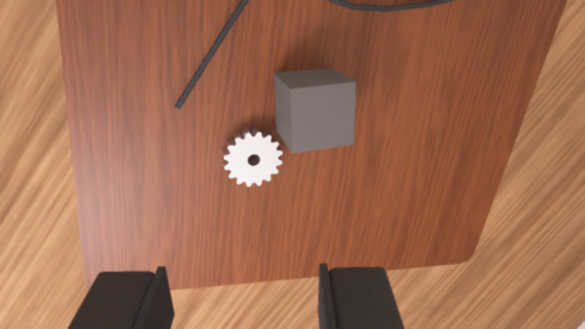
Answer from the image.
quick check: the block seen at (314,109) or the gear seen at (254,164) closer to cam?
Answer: block
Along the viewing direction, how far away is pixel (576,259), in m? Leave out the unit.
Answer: 0.496
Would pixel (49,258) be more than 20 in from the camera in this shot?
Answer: No
